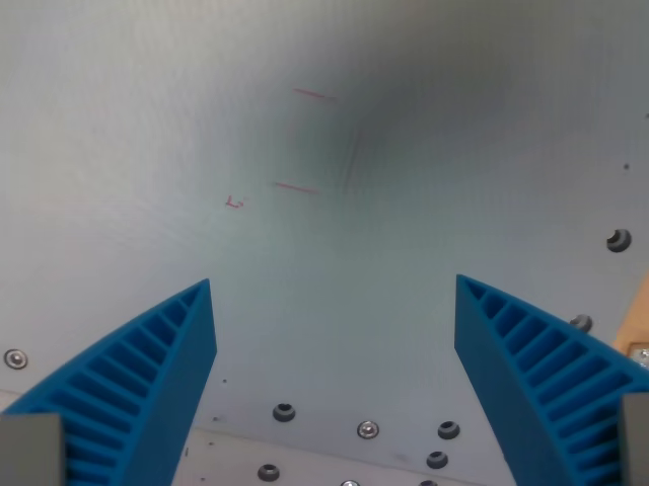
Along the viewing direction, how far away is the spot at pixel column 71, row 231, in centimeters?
That's 43.2 centimeters.
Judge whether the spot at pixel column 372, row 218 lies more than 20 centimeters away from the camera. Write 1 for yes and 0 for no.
1
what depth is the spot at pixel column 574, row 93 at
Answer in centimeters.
Somewhere near 40.2 centimeters.
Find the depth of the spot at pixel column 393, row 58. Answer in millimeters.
Roughly 392 millimeters.
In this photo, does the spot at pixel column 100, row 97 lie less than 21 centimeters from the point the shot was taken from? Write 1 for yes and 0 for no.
0
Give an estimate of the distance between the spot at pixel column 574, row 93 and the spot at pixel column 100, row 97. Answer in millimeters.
My estimate is 306 millimeters.
